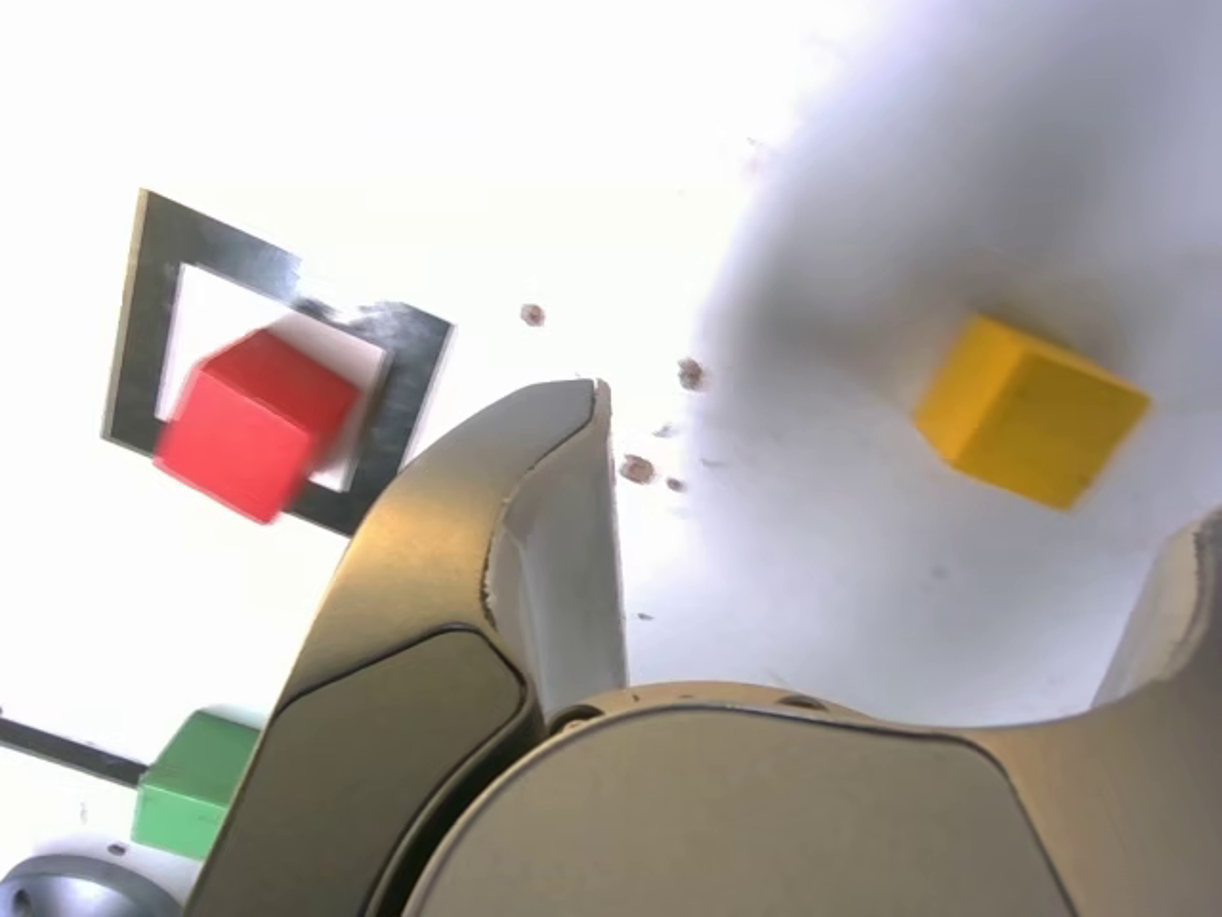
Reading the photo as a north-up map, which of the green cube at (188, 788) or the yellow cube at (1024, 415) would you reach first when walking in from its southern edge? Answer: The green cube.
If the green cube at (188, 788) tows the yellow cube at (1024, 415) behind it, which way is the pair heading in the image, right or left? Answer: Left.
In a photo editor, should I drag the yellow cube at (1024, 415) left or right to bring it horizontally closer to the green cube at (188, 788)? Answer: Left.
